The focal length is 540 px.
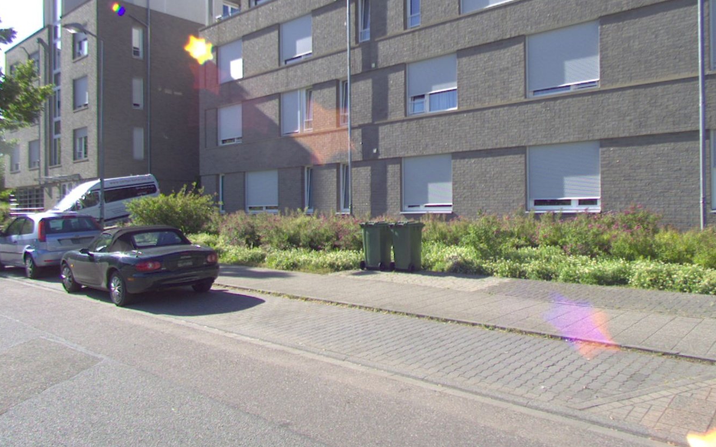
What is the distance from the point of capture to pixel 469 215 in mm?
16254

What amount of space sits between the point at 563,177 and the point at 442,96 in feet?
16.5

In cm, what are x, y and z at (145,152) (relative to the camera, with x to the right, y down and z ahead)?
(-1232, -406, 3175)

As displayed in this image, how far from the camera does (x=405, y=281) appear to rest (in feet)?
33.0

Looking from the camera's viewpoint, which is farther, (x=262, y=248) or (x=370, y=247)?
(x=262, y=248)

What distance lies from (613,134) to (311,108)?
39.4 feet

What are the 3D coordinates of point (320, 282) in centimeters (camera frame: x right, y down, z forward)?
(-68, 108, 1018)

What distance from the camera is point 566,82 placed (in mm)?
14246

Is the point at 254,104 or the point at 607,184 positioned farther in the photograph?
the point at 254,104

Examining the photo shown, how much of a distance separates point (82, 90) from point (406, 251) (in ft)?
89.8

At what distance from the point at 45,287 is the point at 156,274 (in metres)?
4.24

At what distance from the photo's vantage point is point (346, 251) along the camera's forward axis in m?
14.4

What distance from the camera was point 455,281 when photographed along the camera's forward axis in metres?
9.86

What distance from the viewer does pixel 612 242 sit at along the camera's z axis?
10979mm

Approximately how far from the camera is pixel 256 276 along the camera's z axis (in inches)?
449

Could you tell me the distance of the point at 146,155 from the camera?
104 ft

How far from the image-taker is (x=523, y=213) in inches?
548

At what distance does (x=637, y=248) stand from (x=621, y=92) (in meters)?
4.75

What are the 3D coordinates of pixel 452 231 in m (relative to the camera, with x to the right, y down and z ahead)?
(2.38, 0.19, 13.45)

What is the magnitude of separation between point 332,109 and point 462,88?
5659mm

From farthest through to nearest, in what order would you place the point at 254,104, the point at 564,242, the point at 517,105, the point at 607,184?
the point at 254,104
the point at 517,105
the point at 607,184
the point at 564,242

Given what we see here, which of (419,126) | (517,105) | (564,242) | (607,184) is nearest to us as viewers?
(564,242)

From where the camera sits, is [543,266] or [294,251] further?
[294,251]
